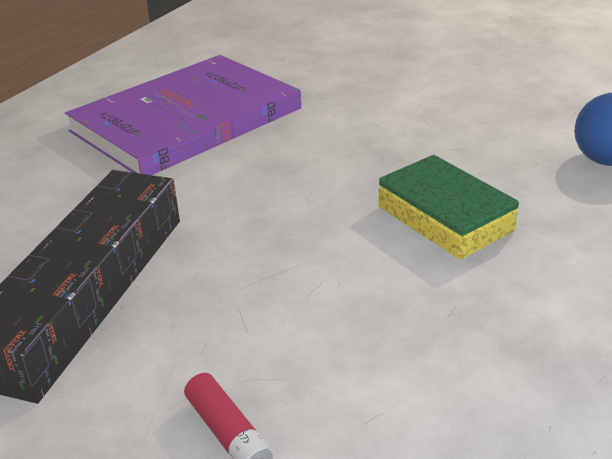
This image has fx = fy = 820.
the book seen at (182,114) camera range: 70.9 centimetres
the spot at pixel (12,263) z-depth: 57.0 centimetres
viewer distance to the sponge seen at (448,205): 56.4 centimetres
deeper of the spot at pixel (449,251) and the box seen at (69,285): The spot at pixel (449,251)
Euclidean the ball seen at (605,129)–the box seen at (69,285): 40.3 centimetres
the ball seen at (605,129) distance from lens: 61.6 centimetres
